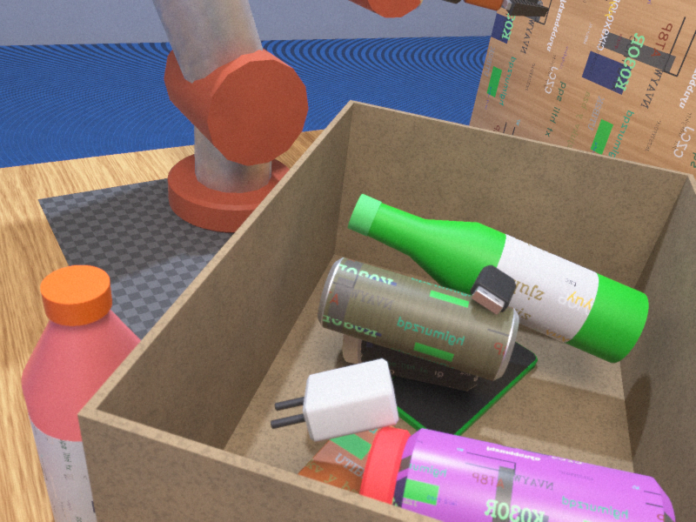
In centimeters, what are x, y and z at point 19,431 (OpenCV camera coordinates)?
(-22.9, 11.9, 43.5)

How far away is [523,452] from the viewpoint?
0.28m

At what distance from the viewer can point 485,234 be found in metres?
0.47

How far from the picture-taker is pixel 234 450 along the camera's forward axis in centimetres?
44.0

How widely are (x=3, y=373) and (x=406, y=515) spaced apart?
1.243ft

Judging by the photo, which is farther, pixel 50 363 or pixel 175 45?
pixel 175 45

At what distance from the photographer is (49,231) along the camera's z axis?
0.64 m

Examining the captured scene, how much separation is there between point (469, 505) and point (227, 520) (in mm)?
101

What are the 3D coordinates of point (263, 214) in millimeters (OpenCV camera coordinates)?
(-53, -29, 392)

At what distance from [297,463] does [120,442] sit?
211 mm

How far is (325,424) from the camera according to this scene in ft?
0.99

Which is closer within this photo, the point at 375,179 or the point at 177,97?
the point at 375,179

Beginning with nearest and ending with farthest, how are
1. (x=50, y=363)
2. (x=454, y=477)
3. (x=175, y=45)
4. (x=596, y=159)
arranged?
(x=454, y=477), (x=50, y=363), (x=596, y=159), (x=175, y=45)

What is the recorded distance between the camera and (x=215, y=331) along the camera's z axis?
36.1cm

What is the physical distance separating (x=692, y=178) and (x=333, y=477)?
0.39 m

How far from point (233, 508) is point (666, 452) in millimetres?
311

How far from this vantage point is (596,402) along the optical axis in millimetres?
523

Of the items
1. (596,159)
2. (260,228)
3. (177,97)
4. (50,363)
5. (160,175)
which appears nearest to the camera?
(50,363)

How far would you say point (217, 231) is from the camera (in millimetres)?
669

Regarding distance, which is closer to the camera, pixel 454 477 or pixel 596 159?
pixel 454 477

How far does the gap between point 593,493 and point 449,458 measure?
0.06 meters

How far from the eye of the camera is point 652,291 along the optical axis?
20.92 inches

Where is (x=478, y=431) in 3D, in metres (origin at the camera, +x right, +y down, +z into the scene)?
(0.101, 0.132, 0.481)
